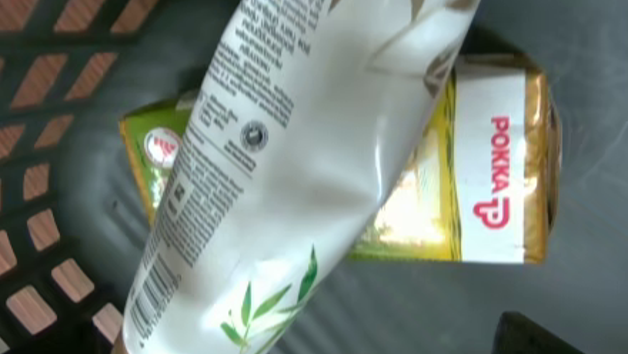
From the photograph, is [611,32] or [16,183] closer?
[611,32]

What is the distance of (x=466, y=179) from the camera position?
128 millimetres

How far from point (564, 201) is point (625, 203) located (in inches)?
0.69

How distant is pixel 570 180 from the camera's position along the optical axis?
0.158 meters

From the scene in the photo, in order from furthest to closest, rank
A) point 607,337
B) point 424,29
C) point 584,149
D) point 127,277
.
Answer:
point 127,277 > point 607,337 > point 584,149 > point 424,29

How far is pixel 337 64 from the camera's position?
101 millimetres

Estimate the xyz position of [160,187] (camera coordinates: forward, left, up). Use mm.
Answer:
(164, 55, -4)

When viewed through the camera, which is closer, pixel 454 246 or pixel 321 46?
pixel 321 46

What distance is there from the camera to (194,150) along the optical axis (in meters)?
0.134

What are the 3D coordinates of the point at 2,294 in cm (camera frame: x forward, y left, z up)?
(19.1, 13.4, -5.1)

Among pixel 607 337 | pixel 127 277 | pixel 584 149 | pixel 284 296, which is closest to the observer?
pixel 284 296

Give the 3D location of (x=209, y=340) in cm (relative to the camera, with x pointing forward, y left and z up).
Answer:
(13.6, 3.1, -4.8)

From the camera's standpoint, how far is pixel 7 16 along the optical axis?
11.9 cm

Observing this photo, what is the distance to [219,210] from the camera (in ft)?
0.421

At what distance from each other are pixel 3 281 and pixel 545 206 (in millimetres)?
211

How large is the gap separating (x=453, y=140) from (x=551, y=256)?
7.5cm

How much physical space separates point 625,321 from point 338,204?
126 mm

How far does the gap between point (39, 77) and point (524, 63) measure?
15.0 centimetres

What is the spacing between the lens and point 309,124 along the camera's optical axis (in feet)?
0.367

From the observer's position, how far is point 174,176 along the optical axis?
14.1cm

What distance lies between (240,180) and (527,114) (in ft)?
0.247

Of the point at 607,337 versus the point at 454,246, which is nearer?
the point at 454,246

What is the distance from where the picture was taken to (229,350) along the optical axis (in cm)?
13.7
